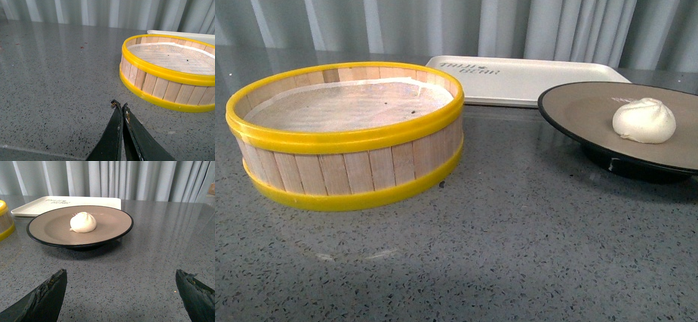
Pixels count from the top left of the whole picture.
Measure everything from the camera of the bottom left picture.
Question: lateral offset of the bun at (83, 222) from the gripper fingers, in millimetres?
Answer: 60mm left

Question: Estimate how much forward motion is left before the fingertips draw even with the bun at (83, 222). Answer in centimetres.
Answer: around 19.2cm

